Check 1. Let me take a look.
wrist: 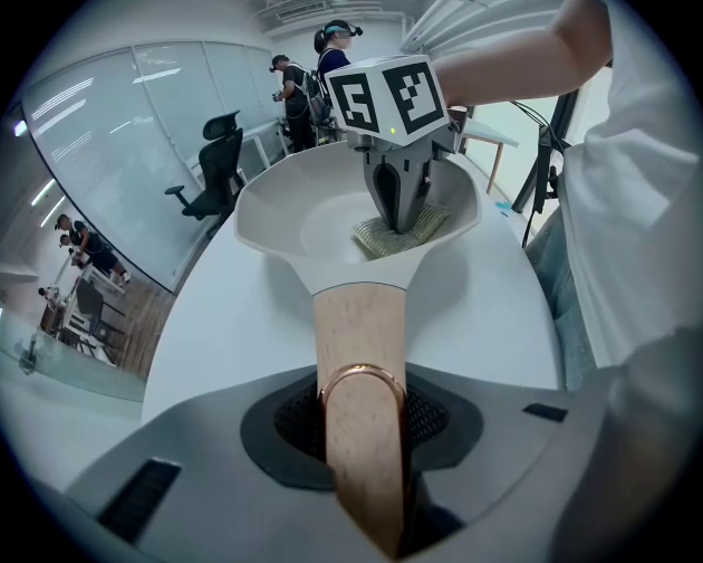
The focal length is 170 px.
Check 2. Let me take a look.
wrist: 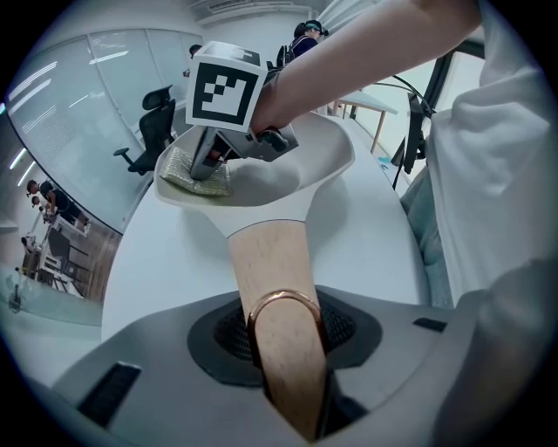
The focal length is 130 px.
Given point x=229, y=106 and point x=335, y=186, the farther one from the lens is point x=335, y=186.
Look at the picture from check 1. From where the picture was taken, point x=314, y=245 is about 10.1 inches away.
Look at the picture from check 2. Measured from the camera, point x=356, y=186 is 9.6 inches away.
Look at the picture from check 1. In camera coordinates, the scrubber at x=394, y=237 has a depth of 8.9 inches.
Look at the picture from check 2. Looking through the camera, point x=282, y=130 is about 6.9 inches away.
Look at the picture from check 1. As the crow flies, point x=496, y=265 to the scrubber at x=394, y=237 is 6.5 inches.
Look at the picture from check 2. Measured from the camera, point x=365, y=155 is 12.0 inches away.
